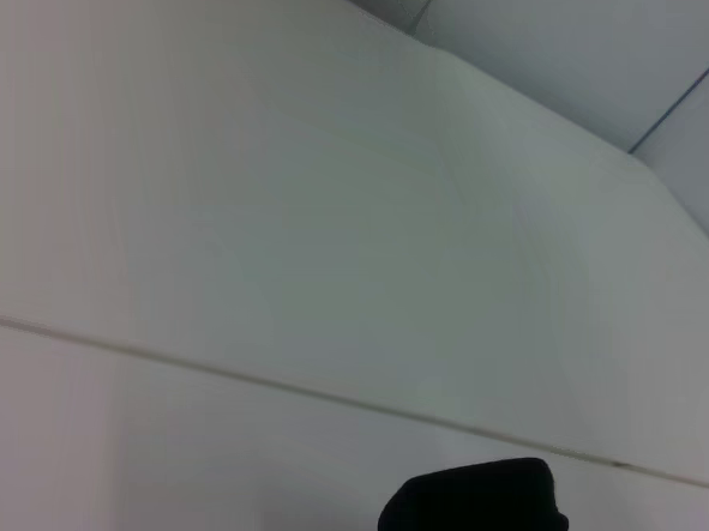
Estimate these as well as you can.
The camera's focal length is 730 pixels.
How far away from the viewer does point (x=34, y=255) sit in mm? Number only. 281
Measure how far point (x=82, y=465) and point (x=325, y=29) are from each other. I need it in mm. Number only. 523
I want to know how far point (x=34, y=255) is from point (x=44, y=107). I need it in mm. Number only. 103
